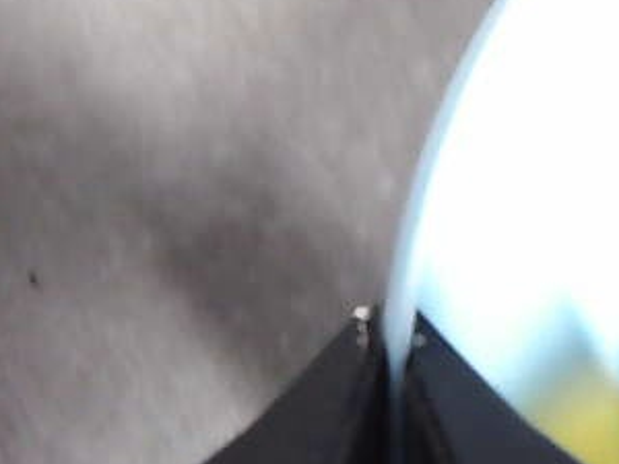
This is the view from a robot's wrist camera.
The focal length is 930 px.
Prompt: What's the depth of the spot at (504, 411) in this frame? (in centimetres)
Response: Around 9.9 centimetres.

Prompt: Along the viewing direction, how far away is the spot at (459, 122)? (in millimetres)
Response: It's about 123 millimetres away.

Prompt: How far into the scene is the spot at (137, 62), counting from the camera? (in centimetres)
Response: Maybe 31.6 centimetres.

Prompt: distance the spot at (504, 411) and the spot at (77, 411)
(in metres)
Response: About 0.203 metres apart.

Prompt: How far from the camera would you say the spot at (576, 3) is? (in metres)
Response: 0.150 metres from the camera.

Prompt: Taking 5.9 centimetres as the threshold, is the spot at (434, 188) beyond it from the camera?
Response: yes

